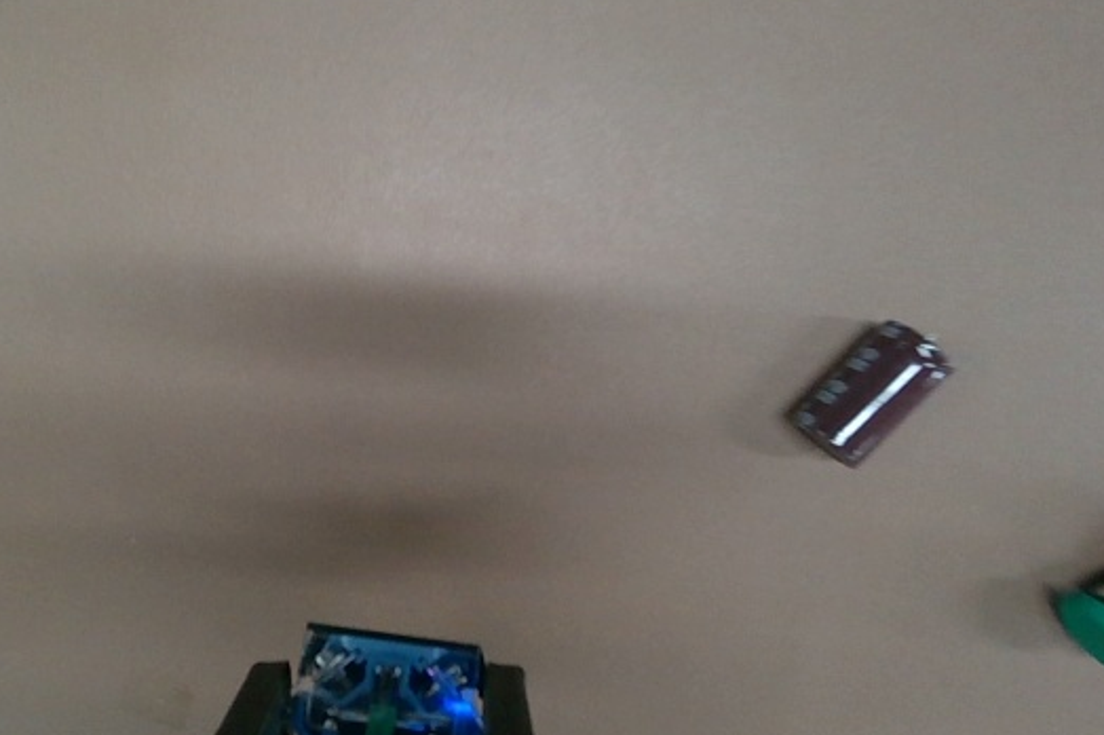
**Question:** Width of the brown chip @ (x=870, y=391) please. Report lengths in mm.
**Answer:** About 33 mm

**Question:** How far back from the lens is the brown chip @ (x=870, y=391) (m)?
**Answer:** About 0.299 m

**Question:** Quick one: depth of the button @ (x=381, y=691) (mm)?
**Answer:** About 150 mm

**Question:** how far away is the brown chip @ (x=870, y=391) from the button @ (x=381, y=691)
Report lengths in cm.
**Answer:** About 23.2 cm

